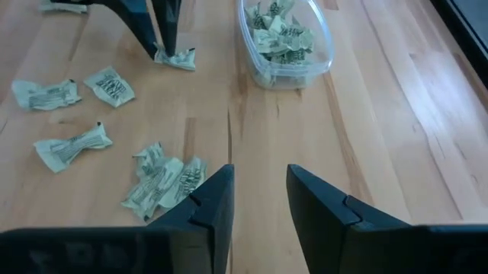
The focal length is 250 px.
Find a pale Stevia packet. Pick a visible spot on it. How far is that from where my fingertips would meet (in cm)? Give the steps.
Where the fingertips would meet: at (266, 178), depth: about 10.9 cm
Pale Stevia packet: at (112, 90), depth: about 25.6 cm
Forward = object depth - fingertip depth = 25.6 - 10.9 = 14.7 cm
Right of the fingertips: about -14.5 cm
Down from the fingertips: about -6.7 cm
Straight-line distance = sqrt(forward^2 + right^2 + down^2) = sqrt(14.7^2 + (-14.5)^2 + (-6.7)^2) = 21.7 cm
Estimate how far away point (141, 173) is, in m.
0.218
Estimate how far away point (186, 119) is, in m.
0.255
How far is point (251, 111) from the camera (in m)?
0.271
